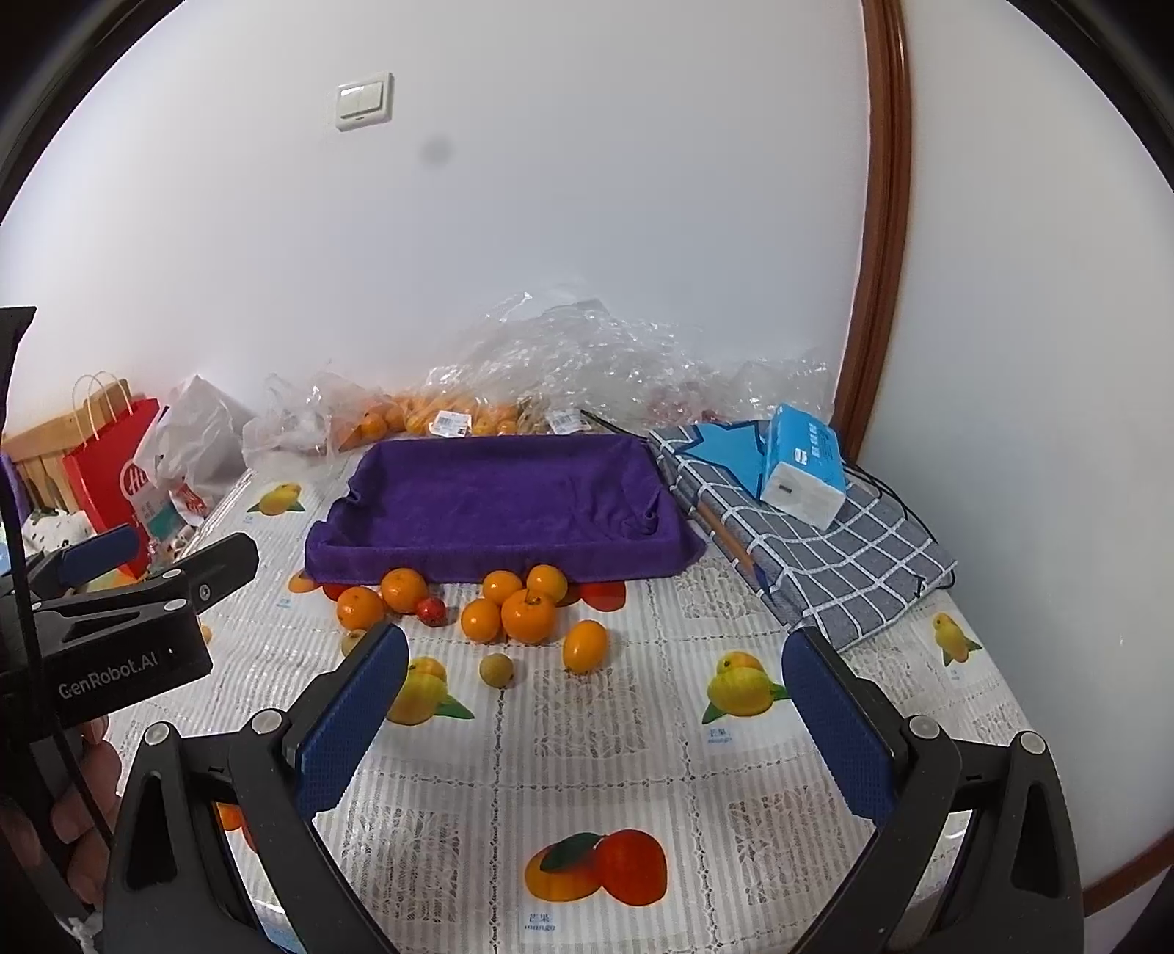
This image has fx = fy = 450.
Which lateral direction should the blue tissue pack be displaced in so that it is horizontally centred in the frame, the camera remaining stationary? left
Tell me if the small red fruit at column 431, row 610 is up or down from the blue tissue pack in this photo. down
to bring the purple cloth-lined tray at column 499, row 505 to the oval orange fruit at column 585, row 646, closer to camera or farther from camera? closer
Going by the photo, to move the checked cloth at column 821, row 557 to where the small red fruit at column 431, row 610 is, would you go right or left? left
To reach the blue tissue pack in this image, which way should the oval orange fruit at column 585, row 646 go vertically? up
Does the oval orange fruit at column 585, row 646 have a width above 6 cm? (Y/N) N
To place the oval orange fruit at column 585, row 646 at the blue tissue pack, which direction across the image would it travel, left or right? right
